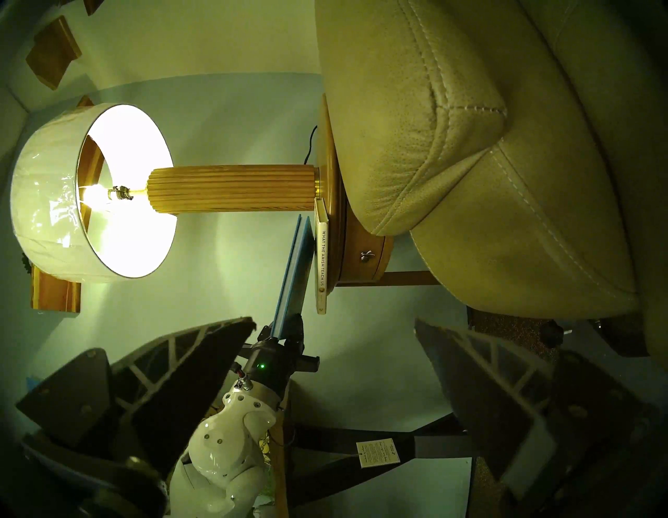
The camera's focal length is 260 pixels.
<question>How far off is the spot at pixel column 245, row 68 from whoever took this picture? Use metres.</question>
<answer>1.125 metres.</answer>
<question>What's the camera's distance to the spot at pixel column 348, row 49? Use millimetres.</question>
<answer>165 millimetres.</answer>
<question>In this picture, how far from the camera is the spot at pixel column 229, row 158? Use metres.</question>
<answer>1.036 metres.</answer>
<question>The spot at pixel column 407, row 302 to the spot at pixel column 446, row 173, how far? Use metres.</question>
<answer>0.912 metres.</answer>
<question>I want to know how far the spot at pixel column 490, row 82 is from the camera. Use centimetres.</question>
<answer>10.6 centimetres.</answer>
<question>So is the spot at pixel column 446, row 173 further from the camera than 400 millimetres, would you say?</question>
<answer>No.</answer>
